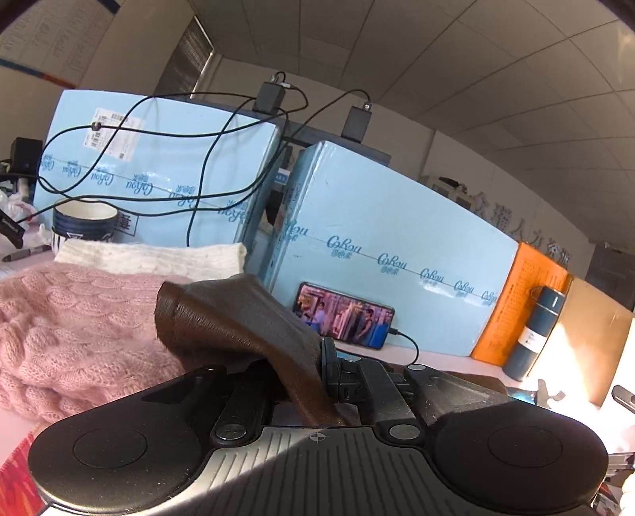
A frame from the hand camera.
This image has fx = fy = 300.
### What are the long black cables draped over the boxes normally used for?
Carrying power or data

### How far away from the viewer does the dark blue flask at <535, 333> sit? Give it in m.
0.506 meters.

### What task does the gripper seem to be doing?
It seems to be handling a brown leather-like item next to some knitwear.

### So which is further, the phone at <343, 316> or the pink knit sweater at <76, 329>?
The phone.

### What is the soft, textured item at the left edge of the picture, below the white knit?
It is a pink cable-knit garment, probably a sweater.

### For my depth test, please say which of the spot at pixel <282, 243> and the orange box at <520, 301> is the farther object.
The orange box at <520, 301>.

